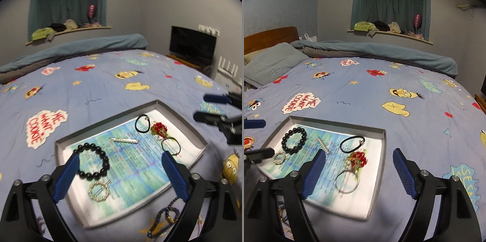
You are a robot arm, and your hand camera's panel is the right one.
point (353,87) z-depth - 50.5 cm.
